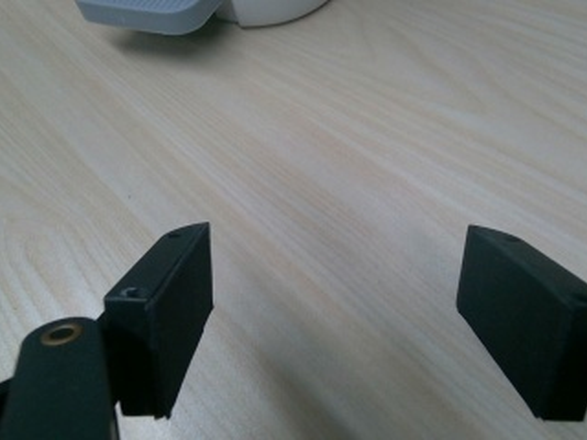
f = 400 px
* **nearer the camera, the point at (x=24, y=200) or the point at (x=283, y=358):** the point at (x=283, y=358)
* **the point at (x=116, y=94) distance to camera:** 8 inches
* **the point at (x=323, y=338)/the point at (x=79, y=50) closer to camera:** the point at (x=323, y=338)
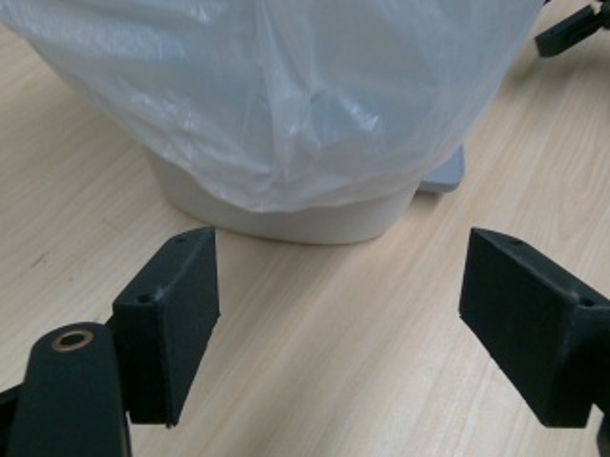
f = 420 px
* **nearer the camera, the point at (x=580, y=326) or the point at (x=248, y=124):** the point at (x=580, y=326)
* **the point at (x=71, y=113) distance to camera:** 13 inches
* **the point at (x=536, y=299)/the point at (x=366, y=172) closer to camera:** the point at (x=536, y=299)
